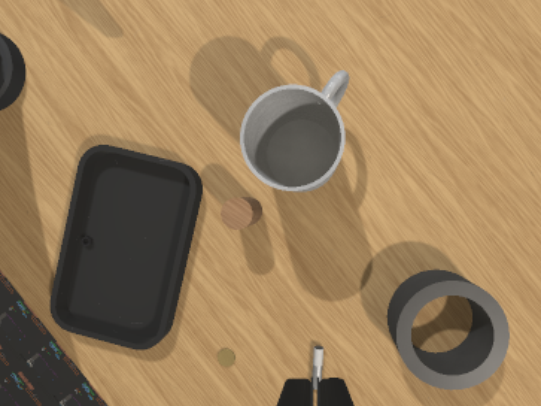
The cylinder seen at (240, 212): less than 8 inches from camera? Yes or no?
No.
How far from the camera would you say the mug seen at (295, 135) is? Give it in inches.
14.7 inches.
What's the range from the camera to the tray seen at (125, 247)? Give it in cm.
40.7 centimeters.
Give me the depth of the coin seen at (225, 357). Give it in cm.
39.4 centimeters.
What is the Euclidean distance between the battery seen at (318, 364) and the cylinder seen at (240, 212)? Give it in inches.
7.3 inches.
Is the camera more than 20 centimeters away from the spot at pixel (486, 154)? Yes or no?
Yes.
